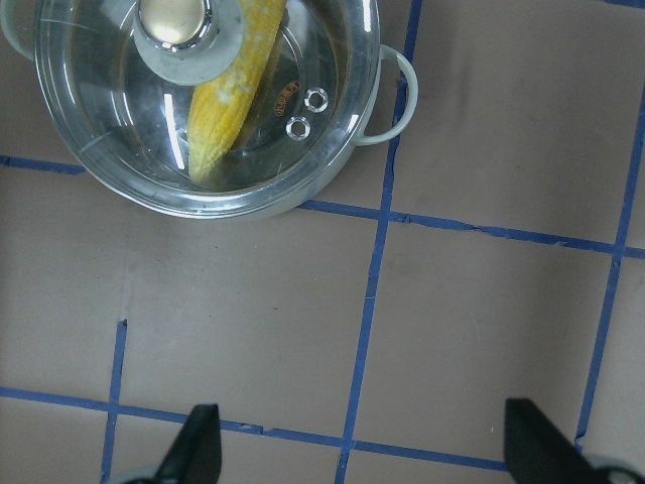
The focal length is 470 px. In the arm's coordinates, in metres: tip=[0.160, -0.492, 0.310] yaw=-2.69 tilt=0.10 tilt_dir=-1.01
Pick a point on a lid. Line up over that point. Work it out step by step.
Lid: pixel (121, 121)
Spot straight below the gripper: (341, 295)
Offset right in the image ≈ -0.180 m
Offset up in the image ≈ 0.160 m
Image right, in the arm's axes = (cos(yaw), sin(yaw)) = (cos(-2.69), sin(-2.69)) = (-0.900, -0.436)
Image up, in the arm's axes = (-sin(yaw), cos(yaw)) = (0.436, -0.900)
Move = offset right × image right + offset up × image up = -0.180 × (-0.900, -0.436) + 0.160 × (0.436, -0.900) = (0.232, -0.066) m
Goal = tip + move = (0.160, -0.492) + (0.232, -0.066) = (0.392, -0.558) m
Distance to move = √(0.232² + (-0.066)²) = 0.241 m
Lined up before moving (within 0.02 m)? 0.241 ≥ 0.02, so no
